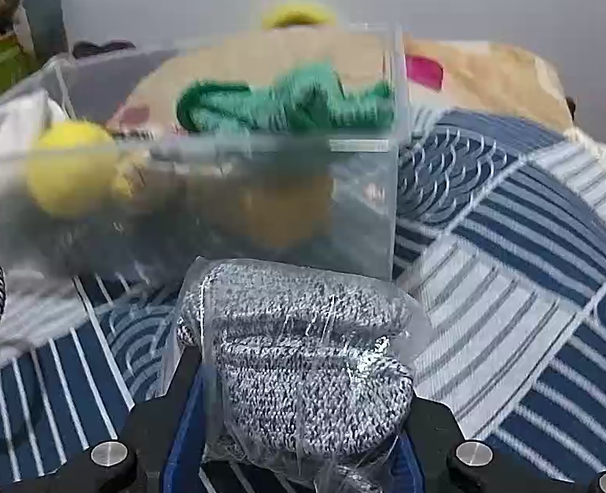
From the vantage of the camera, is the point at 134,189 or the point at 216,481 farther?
the point at 134,189

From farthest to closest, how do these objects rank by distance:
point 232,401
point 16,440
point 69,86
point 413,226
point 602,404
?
point 69,86
point 413,226
point 16,440
point 602,404
point 232,401

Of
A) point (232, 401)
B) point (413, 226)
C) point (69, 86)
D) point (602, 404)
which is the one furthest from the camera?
point (69, 86)

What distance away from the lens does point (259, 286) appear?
0.122 m

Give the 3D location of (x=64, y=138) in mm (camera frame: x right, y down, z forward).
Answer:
(-112, -51, 206)

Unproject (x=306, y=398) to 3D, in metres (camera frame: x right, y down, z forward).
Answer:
(0.001, 0.032, 0.098)

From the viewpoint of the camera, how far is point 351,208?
173 mm

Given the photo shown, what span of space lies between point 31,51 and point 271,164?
1730mm

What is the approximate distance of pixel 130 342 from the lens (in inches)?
7.48

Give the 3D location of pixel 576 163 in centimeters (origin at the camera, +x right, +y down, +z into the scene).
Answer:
(15.5, -4.7, 24.1)

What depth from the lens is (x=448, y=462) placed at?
0.077 metres

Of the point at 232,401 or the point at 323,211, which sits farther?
the point at 323,211

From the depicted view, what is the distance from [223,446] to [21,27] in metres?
1.814

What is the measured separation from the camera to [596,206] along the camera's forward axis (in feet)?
0.700

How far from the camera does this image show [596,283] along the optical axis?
16.6 centimetres

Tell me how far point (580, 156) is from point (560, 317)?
0.136 metres

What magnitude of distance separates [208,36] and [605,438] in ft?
5.492

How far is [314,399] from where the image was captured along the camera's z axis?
98 mm

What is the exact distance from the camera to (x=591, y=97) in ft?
4.602

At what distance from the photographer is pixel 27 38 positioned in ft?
4.625

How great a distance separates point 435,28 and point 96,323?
1490mm

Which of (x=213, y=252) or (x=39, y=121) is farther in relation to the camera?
(x=39, y=121)

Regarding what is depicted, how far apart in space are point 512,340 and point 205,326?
0.109 m
